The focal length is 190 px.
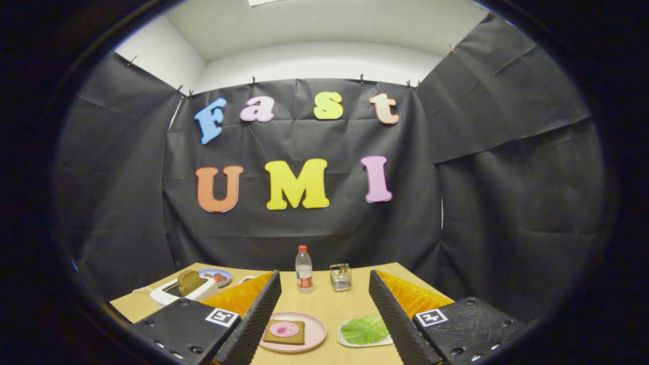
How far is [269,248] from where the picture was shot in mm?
967

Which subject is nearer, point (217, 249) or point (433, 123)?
point (217, 249)

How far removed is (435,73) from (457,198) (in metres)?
0.967

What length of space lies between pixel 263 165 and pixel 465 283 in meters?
1.451

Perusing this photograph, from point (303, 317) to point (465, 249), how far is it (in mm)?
921

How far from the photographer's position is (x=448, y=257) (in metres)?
0.863

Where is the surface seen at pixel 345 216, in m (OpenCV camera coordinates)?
(0.119, 0.219, 1.035)

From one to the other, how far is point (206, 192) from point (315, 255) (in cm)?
77.9

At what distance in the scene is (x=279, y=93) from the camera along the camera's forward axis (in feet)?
3.650

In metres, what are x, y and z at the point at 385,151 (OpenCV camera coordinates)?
(0.374, -0.220, 1.083)

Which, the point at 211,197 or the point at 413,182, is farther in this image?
the point at 413,182

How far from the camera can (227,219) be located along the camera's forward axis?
3.141 ft

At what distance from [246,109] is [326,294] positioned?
1269 millimetres

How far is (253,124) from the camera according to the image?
1064mm

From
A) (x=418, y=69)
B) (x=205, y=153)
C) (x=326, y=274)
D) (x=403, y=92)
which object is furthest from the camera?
(x=418, y=69)

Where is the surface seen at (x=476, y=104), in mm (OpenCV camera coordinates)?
(782, -490, 631)

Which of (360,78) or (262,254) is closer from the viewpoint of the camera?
(262,254)

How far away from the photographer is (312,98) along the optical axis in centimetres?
111.9

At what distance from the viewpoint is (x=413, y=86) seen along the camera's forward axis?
1.136m

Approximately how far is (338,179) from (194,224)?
937 mm

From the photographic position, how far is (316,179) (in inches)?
41.95

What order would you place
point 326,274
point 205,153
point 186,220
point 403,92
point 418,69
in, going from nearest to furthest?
1. point 326,274
2. point 186,220
3. point 205,153
4. point 403,92
5. point 418,69

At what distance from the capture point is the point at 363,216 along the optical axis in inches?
40.92
